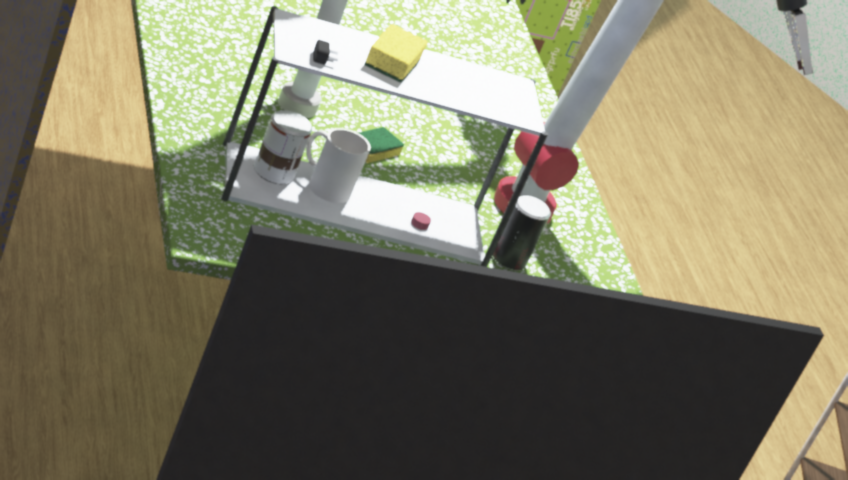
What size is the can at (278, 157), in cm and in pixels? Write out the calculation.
Actual size: about 12.4 cm
Opposite edges: (270, 181), (295, 113)
Size in pixels = sqrt((295 - 270)^2 + (181 - 113)^2) = 72 px
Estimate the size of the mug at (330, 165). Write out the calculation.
Actual size: about 12.7 cm
Opposite edges: (318, 196), (345, 129)
Size in pixels = sqrt((345 - 318)^2 + (196 - 129)^2) = 72 px
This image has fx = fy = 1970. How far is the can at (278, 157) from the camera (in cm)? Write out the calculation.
Distance = focal length * actual size / size in pixels = 1970 * 12.4 / 72 = 339.3 cm
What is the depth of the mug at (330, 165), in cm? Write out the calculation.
Distance = focal length * actual size / size in pixels = 1970 * 12.7 / 72 = 347.5 cm
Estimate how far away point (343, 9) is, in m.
3.540
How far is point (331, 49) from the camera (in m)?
3.279
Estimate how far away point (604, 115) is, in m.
5.601
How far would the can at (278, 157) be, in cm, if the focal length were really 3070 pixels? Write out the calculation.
Distance = focal length * actual size / size in pixels = 3070 * 12.4 / 72 = 528.7 cm
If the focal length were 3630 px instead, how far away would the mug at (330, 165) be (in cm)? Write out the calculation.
Distance = focal length * actual size / size in pixels = 3630 * 12.7 / 72 = 640.3 cm
